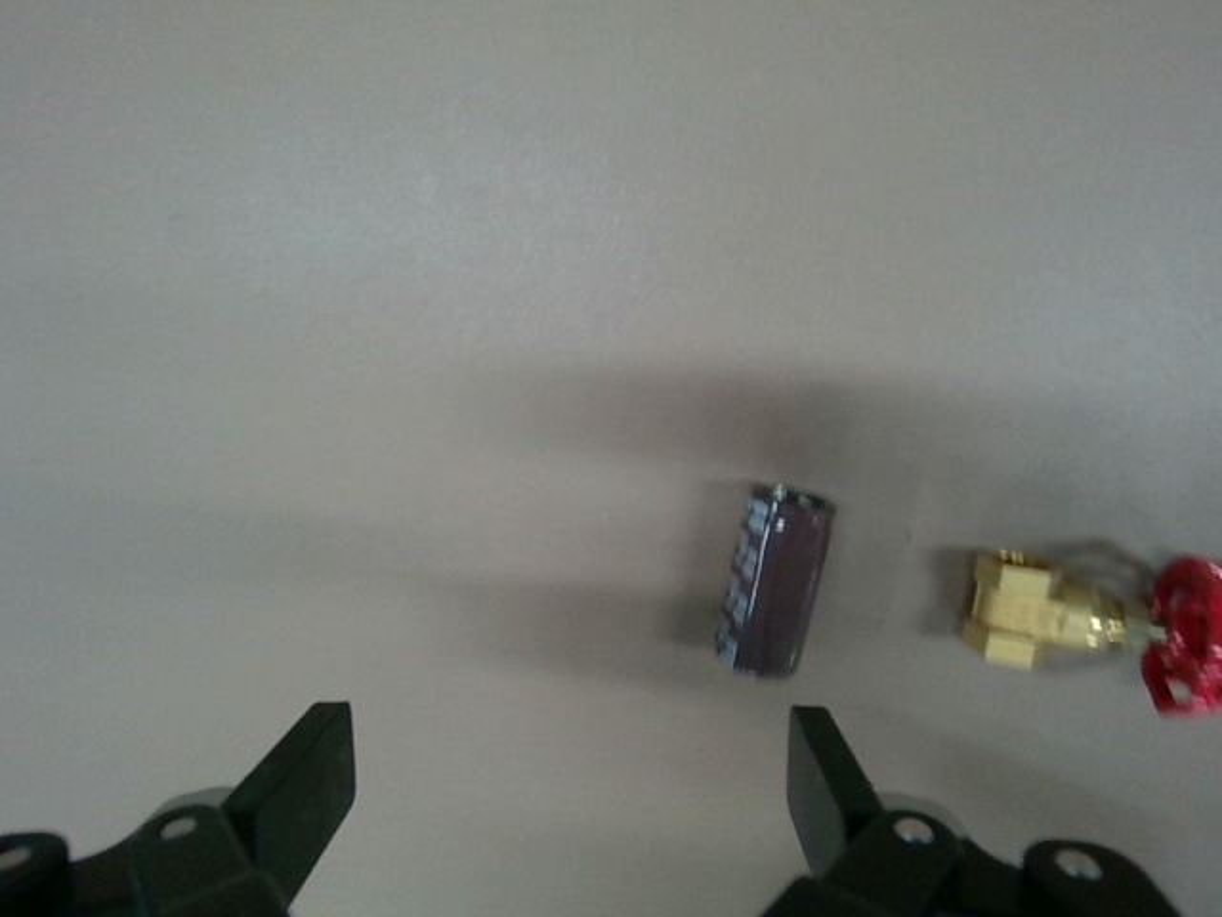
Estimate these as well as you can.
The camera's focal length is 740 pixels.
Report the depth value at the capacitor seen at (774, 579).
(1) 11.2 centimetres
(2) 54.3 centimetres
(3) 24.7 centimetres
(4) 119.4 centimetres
3
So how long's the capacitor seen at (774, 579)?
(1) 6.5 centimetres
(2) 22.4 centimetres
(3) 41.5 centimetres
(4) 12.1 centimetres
1
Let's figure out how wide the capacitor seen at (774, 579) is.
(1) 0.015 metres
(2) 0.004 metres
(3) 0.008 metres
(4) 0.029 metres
4
